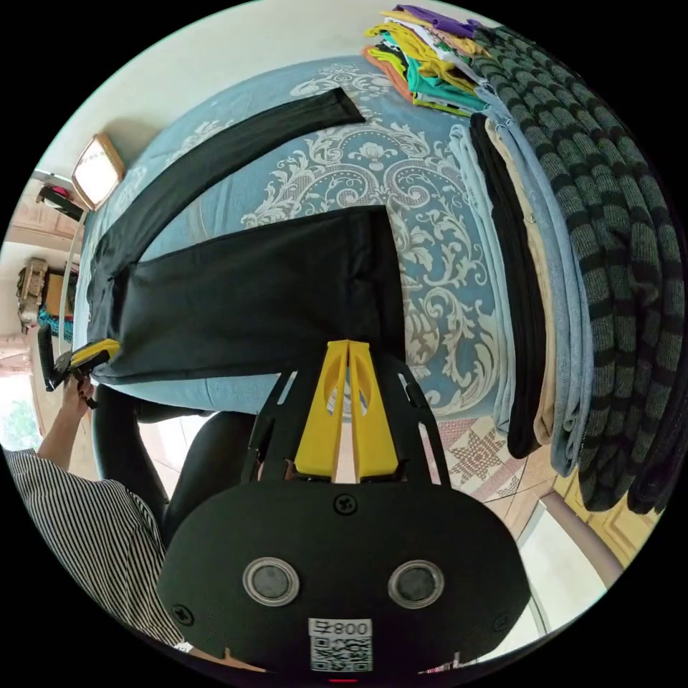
Input: Say the depth of the spot at pixel (214, 305).
Options: 49 centimetres | 24 centimetres
Output: 24 centimetres
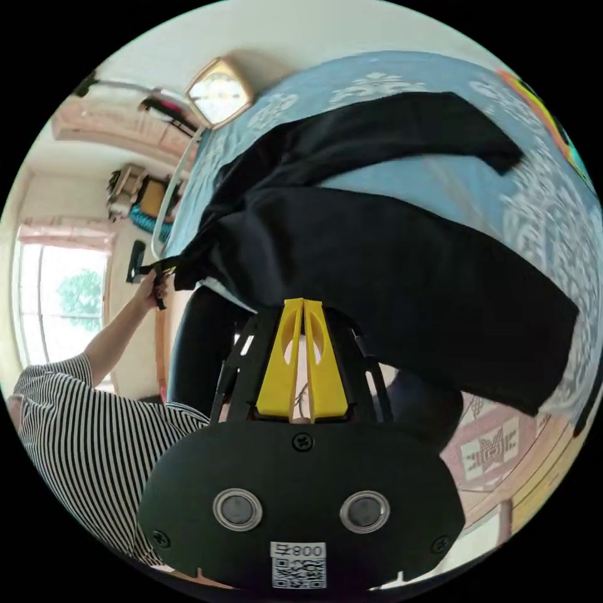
Input: Say the depth of the spot at pixel (318, 451). A rough figure will do.
Output: 4 centimetres
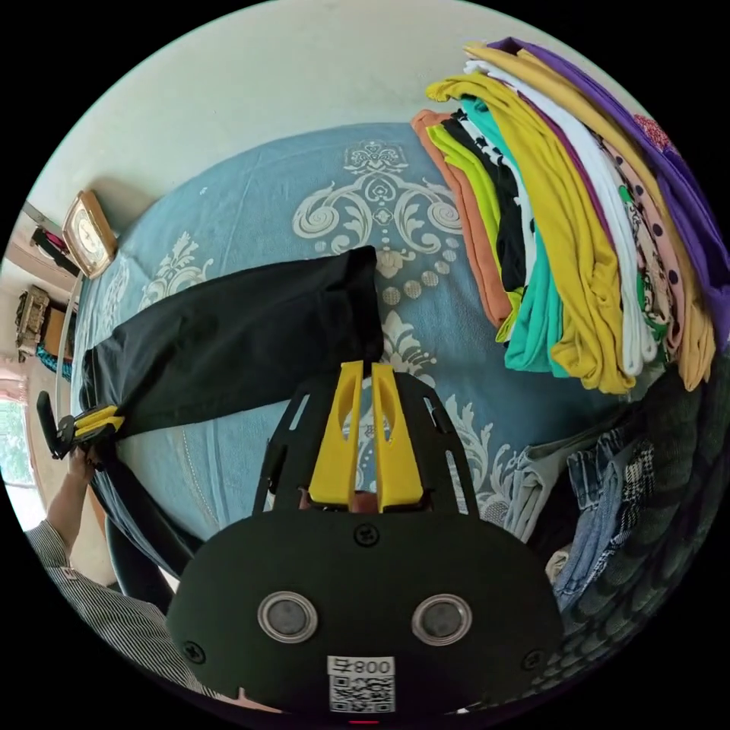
Input: Say the depth of the spot at pixel (478, 375).
Options: 6 centimetres | 11 centimetres | 21 centimetres | 3 centimetres
Output: 21 centimetres
